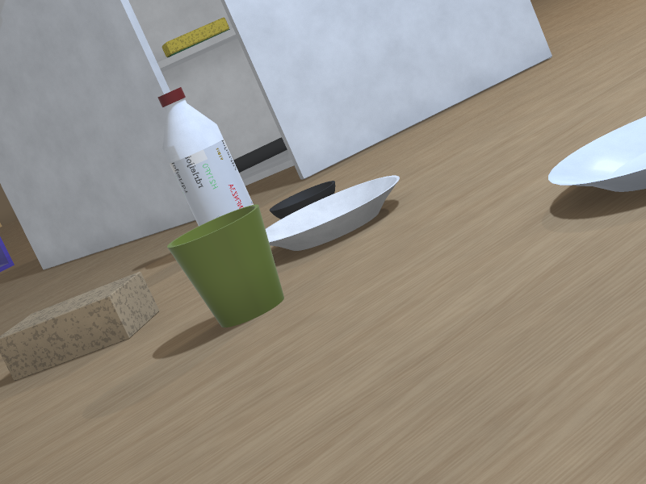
Measured from the camera, the plate located at 329,211 is 45.0 in away.
Relative to the camera, point 493,12 is deeper than the bottle located at 201,160 by 15.2 in.
The camera sees the cup located at 231,265 at a depth of 33.6 in.
The image puts the bowl located at 286,210 at a depth of 47.8 in.
Between the plate located at 329,211 and the cup located at 231,265, the distance is 11.9 in.
